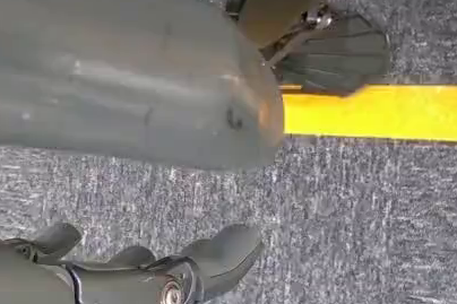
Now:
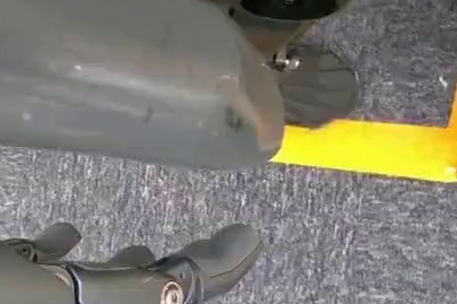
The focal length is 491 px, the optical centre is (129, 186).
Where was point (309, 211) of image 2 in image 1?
[344, 183]
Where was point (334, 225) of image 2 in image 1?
[371, 195]
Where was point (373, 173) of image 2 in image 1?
[411, 139]
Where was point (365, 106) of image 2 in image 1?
[398, 70]
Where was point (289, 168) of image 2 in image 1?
[320, 140]
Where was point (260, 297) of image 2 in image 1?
[298, 275]
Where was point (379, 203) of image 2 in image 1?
[419, 170]
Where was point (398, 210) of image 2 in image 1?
[440, 176]
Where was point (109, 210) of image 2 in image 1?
[136, 196]
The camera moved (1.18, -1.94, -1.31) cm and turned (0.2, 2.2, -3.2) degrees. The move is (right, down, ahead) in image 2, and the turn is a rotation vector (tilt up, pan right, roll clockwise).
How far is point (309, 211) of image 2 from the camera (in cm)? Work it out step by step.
Same point in image 1: (344, 183)
Lens distortion: small
With the camera's turn undone = (344, 183) rotated by (-0.2, -2.2, 3.2) degrees = (322, 196)
Parallax in y = 196 - 211 = -15 px
Pixels from centre = 196 - 186 = 10 px
Depth = (focal length * move down - pixels from centre * move ahead) / parallax = (491 * (-1.94) - 10 * (-1.31)) / (-15) = (-952.54 - (-13.1)) / (-15) = -939.44 / (-15) = 62.6 cm
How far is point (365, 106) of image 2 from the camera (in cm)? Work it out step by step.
Same point in image 1: (398, 70)
Lens distortion: small
With the camera's turn undone = (398, 70) rotated by (-0.2, -2.2, 3.2) degrees = (380, 88)
Parallax in y = 88 - 106 = -18 px
Pixels from centre = 88 - 186 = -98 px
Depth = (focal length * move down - pixels from centre * move ahead) / parallax = (491 * (-1.94) - (-98) * (-1.31)) / (-18) = (-952.54 - 128.38) / (-18) = -1080.92 / (-18) = 60.1 cm
